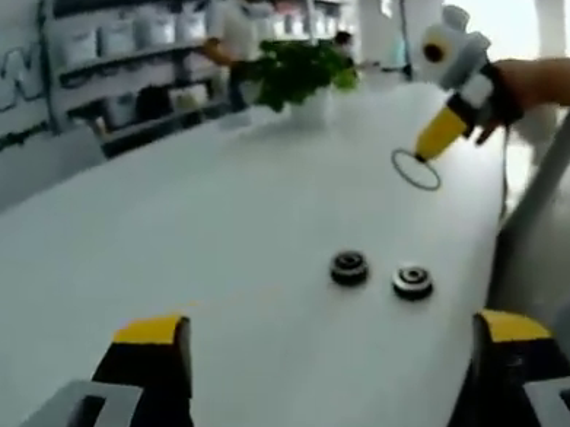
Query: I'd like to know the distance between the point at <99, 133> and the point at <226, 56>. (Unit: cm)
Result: Estimated: 111.0 centimetres.
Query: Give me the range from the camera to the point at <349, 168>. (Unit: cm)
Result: Around 62.3 centimetres.
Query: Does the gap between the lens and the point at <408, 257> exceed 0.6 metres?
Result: Nope
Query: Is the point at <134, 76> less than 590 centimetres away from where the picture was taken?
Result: Yep
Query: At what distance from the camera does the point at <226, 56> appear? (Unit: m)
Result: Roughly 1.560 metres.
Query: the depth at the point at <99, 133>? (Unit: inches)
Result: It's about 74.6 inches away.
